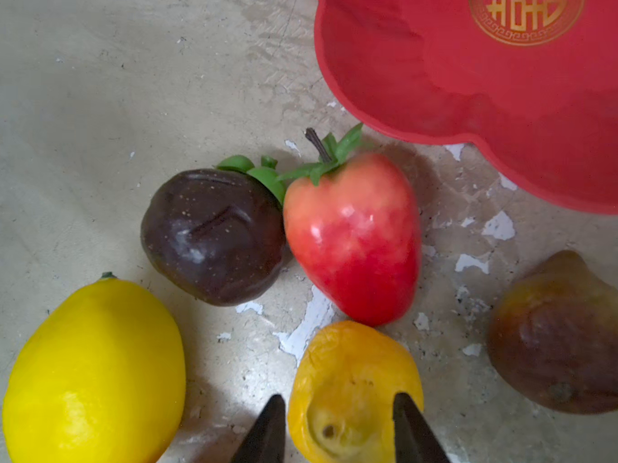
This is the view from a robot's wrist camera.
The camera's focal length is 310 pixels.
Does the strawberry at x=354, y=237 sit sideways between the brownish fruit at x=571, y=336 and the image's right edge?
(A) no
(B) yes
A
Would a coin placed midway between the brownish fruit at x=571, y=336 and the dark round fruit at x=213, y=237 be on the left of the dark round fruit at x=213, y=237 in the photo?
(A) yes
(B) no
B
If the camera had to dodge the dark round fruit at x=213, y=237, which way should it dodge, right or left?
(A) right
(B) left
A
